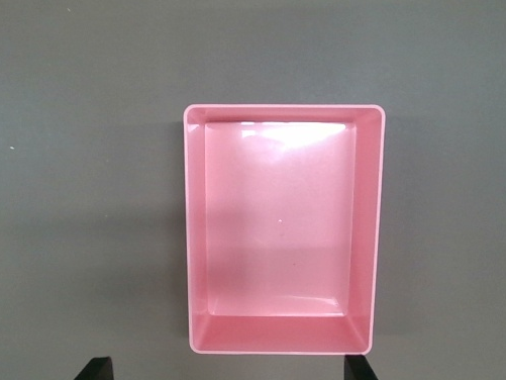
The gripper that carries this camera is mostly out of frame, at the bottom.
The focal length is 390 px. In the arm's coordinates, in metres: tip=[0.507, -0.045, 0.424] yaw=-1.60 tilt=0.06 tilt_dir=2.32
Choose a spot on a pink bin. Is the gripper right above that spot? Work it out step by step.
Pink bin: pixel (283, 178)
Where the gripper would land: (256, 215)
Error right in the picture ≈ 0.039 m
Error up in the picture ≈ 0.054 m
Picture right, in the arm's axes = (cos(yaw), sin(yaw)) = (cos(-1.60), sin(-1.60)) = (-0.029, -1.000)
Picture up, in the arm's axes = (-sin(yaw), cos(yaw)) = (1.000, -0.029)
Move = error right × picture right + error up × picture up = 0.039 × (-0.029, -1.000) + 0.054 × (1.000, -0.029) = (0.053, -0.041) m
Goal = tip + move = (0.507, -0.045) + (0.053, -0.041) = (0.560, -0.086) m
Length of the move = √(0.053² + (-0.041)²) = 0.067 m
Lined up (within 0.02 m)? 0.067 ≥ 0.02, so no
